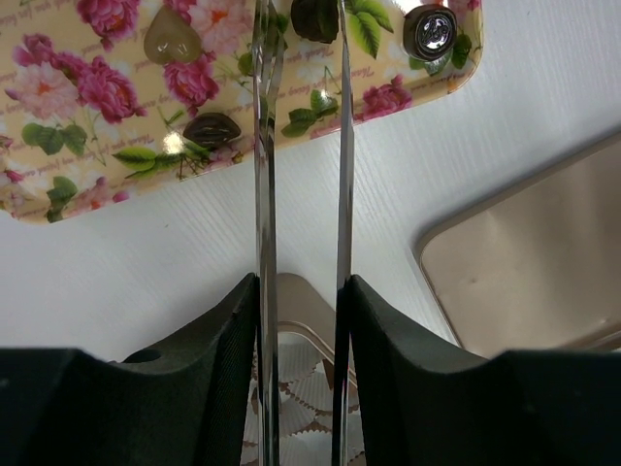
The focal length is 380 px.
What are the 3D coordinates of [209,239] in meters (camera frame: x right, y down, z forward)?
(-0.071, 0.003, 0.263)

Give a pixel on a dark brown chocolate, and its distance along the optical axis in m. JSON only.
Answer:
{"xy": [316, 18], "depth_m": 0.197}

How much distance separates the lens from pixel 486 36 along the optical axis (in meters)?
0.212

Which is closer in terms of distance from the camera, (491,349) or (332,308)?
(332,308)

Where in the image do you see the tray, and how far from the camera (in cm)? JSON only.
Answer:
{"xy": [58, 126], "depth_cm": 22.0}

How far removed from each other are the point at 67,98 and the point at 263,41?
0.380ft

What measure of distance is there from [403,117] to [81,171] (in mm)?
200

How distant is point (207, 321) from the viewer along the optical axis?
0.094 metres

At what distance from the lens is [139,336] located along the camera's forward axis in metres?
0.299

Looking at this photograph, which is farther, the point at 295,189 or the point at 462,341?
the point at 462,341

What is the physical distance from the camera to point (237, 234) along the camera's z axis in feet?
0.861

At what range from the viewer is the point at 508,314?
0.306 metres

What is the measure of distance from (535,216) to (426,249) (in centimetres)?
7.8

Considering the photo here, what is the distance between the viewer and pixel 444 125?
0.235m

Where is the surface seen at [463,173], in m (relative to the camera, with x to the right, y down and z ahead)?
(0.100, -0.041, 0.249)

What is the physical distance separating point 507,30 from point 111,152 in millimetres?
241

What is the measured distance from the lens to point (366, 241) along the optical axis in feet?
0.885

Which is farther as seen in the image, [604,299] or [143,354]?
[604,299]

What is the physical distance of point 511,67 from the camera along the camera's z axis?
0.724 feet
